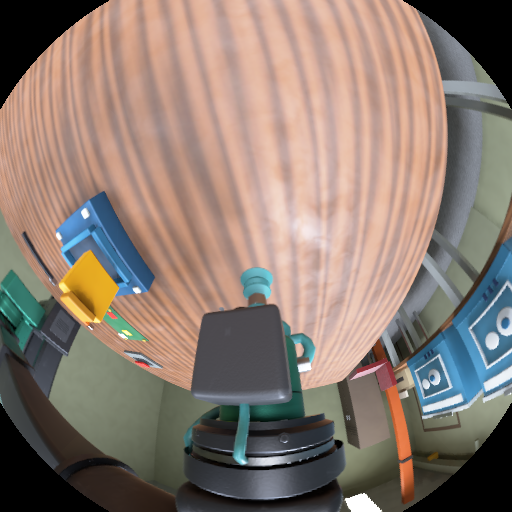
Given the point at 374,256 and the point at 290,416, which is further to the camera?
the point at 374,256

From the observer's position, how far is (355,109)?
10.0cm

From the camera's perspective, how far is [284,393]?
0.127 feet

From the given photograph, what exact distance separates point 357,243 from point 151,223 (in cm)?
23.3

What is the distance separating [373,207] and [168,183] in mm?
209

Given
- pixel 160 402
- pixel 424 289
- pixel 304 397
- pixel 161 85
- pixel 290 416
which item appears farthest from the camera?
pixel 160 402

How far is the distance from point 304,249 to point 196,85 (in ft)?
0.63

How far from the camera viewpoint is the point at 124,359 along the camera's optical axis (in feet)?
9.37

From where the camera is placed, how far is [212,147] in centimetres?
12.5

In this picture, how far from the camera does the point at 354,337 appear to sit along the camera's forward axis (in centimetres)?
35.4

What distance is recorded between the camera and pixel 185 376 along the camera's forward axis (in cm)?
54.9

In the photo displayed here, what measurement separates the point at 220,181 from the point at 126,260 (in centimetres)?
13.5

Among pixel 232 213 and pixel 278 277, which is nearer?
pixel 232 213

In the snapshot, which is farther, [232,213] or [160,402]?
[160,402]

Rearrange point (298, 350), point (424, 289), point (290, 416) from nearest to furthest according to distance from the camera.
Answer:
point (290, 416) < point (298, 350) < point (424, 289)

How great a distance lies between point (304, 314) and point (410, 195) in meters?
0.23

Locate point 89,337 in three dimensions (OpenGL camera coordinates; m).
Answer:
(-3.330, -1.630, -2.160)

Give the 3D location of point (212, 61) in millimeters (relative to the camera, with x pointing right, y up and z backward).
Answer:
(-34, 153, -76)

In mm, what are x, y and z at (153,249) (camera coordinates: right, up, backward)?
(-120, 8, -184)

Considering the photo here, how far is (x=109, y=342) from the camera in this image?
400mm

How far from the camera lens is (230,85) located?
3.62 inches

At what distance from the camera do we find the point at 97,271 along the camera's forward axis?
0.12m

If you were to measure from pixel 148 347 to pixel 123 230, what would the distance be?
375mm
